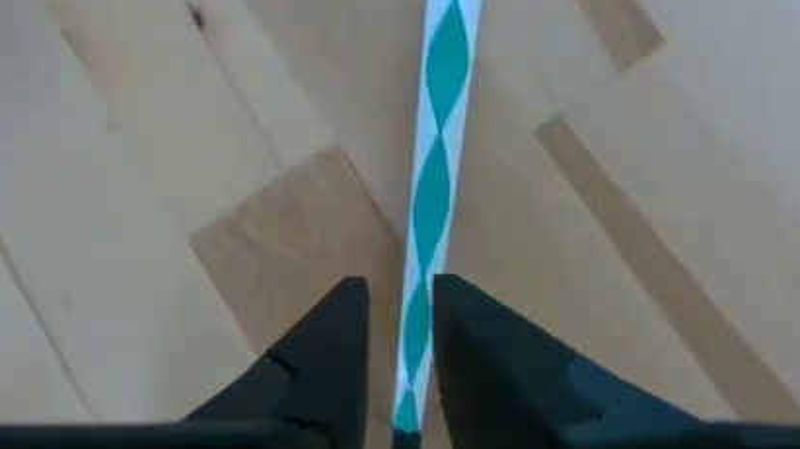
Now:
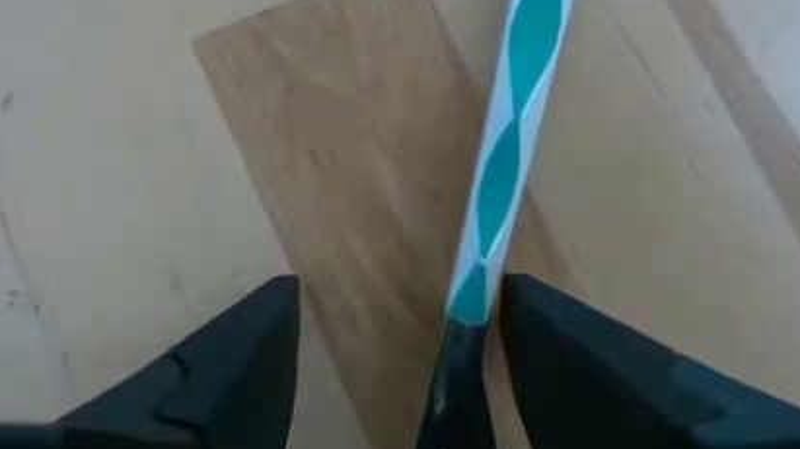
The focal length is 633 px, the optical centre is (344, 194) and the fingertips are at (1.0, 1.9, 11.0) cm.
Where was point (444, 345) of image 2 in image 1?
[394, 448]
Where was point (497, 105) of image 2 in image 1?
[410, 266]
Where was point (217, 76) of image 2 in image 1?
[210, 263]
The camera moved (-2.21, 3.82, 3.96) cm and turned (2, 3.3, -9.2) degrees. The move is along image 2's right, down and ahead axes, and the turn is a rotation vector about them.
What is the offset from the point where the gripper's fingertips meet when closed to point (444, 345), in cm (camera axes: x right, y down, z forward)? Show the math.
Same point in image 1: (394, 448)
Lens distortion: small
Corrected for the turn = (394, 448) rotated by (-2, -3.3, 9.2) degrees = (315, 476)
Parallax in y = 476 - 345 = 131 px
Pixels from centre = 476 - 194 = 282 px
Depth = (focal length · move down - pixels from centre · move ahead) / parallax = (633 · 3.82 - 282 · 3.96) / 131 = (2418.06 - 1116.72) / 131 = 1301.34 / 131 = 9.9 cm
Right of the camera = (x - centre x) · depth / focal length = (444 - 344) · 9.9 / 633 = 1.6 cm
Down from the camera = (y - centre y) · depth / focal length = (345 - 194) · 9.9 / 633 = 2.4 cm
From the fingertips = (right, down, depth) - fingertips = (1.6, 2.4, 9.9) - (1.0, 1.9, 11.0) = (0.6, 0.5, -1.1) cm
Between the fingers? yes
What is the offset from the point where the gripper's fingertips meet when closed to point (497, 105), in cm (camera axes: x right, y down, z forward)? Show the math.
Same point in image 1: (410, 266)
Lens distortion: small
Corrected for the turn = (410, 266) rotated by (-2, -3.3, 9.2) degrees = (360, 295)
Parallax in y = 295 - 105 = 190 px
Pixels from centre = 295 - 194 = 101 px
Depth = (focal length · move down - pixels from centre · move ahead) / parallax = (633 · 3.82 - 101 · 3.96) / 190 = (2418.06 - 399.96) / 190 = 2018.1 / 190 = 10.6 cm
Right of the camera = (x - centre x) · depth / focal length = (497 - 344) · 10.6 / 633 = 2.6 cm
Down from the camera = (y - centre y) · depth / focal length = (105 - 194) · 10.6 / 633 = -1.5 cm
From the fingertips = (right, down, depth) - fingertips = (2.6, -1.5, 10.6) - (1.0, 1.9, 11.0) = (1.6, -3.4, -0.4) cm
Between the fingers? no
